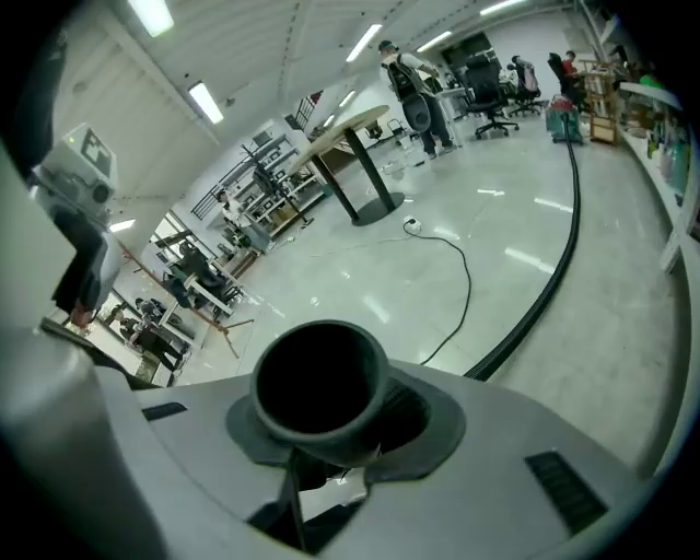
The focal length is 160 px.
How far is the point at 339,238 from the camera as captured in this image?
5.296ft

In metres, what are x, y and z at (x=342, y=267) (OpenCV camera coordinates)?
(-0.032, -0.077, 1.218)

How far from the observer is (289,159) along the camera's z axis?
3.47m

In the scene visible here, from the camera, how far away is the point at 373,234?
1.28 meters

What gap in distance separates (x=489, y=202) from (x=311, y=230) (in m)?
2.26

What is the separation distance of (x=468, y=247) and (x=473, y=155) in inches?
58.22

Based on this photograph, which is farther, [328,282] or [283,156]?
[283,156]

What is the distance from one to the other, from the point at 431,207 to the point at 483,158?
948 millimetres

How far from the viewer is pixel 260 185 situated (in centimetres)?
238.3

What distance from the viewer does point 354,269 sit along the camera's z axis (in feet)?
3.64

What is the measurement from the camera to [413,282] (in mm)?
749

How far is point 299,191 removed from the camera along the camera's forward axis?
384.0 cm

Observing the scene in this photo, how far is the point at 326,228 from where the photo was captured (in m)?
2.12

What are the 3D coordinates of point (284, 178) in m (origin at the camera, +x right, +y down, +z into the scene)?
(-1.509, -2.405, 3.539)

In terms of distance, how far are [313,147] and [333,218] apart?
4.527 ft

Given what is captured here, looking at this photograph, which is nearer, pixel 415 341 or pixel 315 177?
pixel 415 341

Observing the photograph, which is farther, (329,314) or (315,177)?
(315,177)
